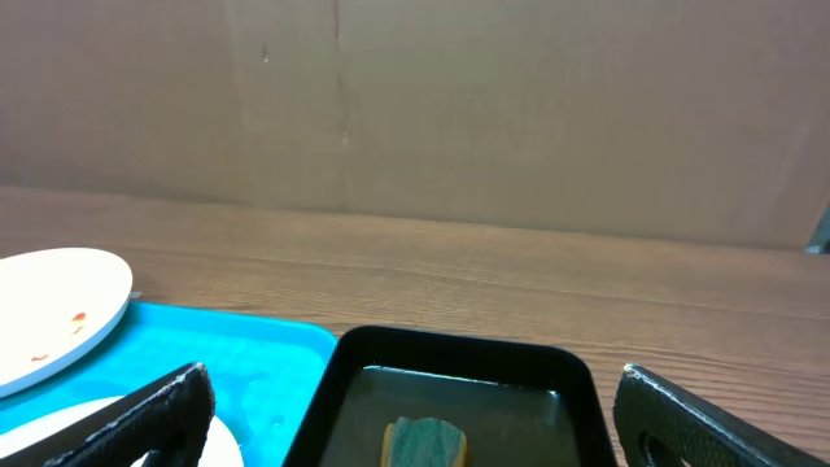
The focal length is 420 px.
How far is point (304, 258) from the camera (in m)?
0.53
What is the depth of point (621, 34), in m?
0.50
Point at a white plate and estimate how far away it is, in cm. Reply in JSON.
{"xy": [68, 284], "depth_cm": 41.1}
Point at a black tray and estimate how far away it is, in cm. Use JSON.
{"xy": [509, 389], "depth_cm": 33.2}
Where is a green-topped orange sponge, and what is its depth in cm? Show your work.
Pixel: (424, 443)
Edge pixels: (384, 442), (466, 442)
Apparent size = 466 − 384 = 82 px
Physical size ≈ 5.1 cm
Depth = focal length × physical size ÷ apparent size = 420 × 5.1 ÷ 82 = 26.1 cm
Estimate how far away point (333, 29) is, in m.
0.54
